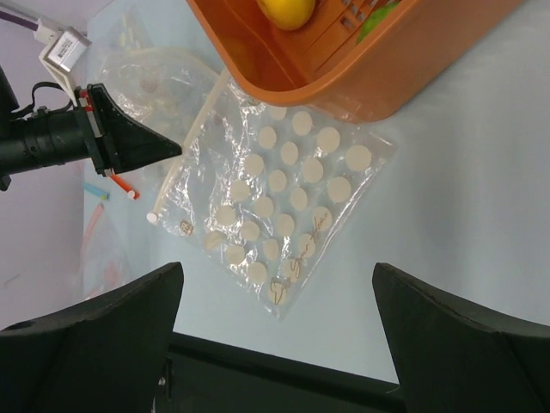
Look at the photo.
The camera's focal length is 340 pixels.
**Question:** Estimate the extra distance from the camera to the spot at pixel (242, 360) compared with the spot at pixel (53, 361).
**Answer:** approx. 0.428 m

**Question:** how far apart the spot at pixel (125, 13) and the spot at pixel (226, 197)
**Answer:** approx. 0.448 m

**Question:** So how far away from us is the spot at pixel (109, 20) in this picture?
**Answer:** approx. 0.697 m

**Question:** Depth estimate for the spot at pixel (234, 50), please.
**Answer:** approx. 0.303 m

